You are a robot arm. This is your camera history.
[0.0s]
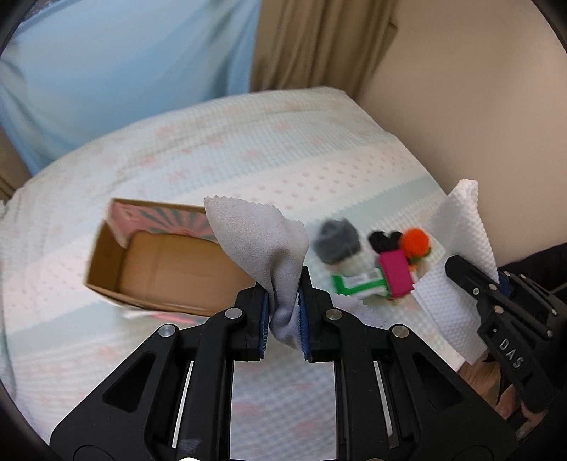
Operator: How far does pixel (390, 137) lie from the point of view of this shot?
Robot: About 71.6cm.
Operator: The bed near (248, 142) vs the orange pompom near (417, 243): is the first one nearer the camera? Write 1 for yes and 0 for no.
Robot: 0
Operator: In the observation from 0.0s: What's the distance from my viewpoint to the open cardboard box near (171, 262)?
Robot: Depth: 37.6cm.
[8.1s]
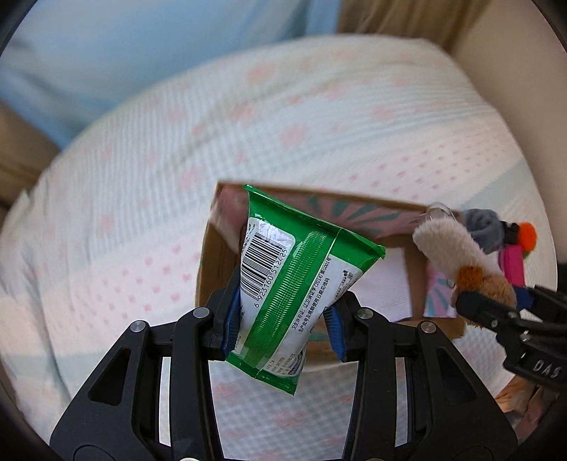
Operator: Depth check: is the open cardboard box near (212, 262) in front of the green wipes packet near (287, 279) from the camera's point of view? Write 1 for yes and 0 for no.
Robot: 0
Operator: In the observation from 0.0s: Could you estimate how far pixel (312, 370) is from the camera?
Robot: Looks like 31.5cm.
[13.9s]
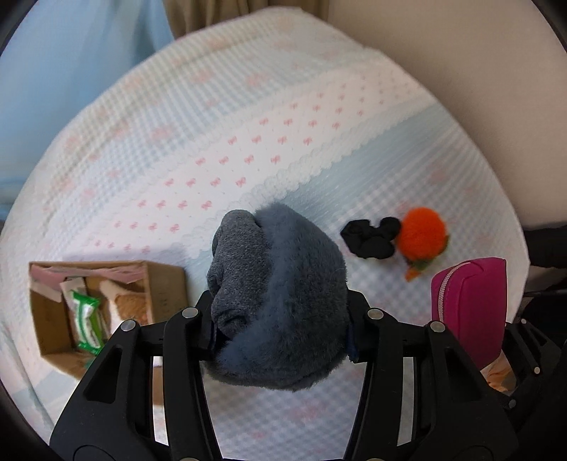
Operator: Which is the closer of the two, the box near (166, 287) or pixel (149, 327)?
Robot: Pixel (149, 327), it seems.
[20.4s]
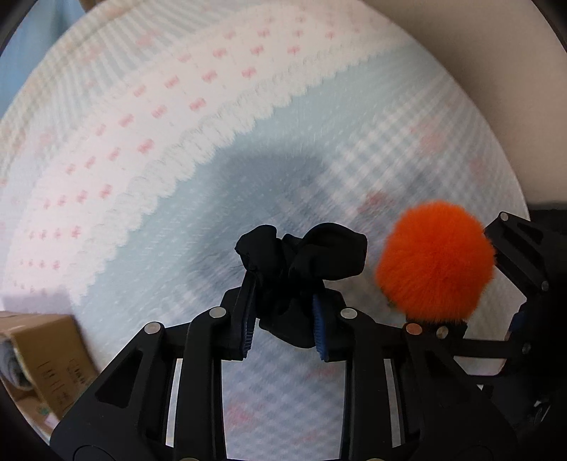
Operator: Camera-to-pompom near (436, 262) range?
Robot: About 7.4cm from the camera.
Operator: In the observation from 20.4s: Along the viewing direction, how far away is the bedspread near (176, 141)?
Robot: Close to 15.4cm.
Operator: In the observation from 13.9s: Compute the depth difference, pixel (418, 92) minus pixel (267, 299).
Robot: Pixel (418, 92) sits 30.7cm further back.
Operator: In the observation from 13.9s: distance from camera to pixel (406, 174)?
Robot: Its depth is about 31.7cm.
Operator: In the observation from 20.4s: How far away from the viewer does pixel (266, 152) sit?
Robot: That's 15.8cm.
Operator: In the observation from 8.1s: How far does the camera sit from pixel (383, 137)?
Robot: The depth is 36.2cm.
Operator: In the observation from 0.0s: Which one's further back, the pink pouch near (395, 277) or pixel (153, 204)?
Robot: The pink pouch near (395, 277), I'd say.
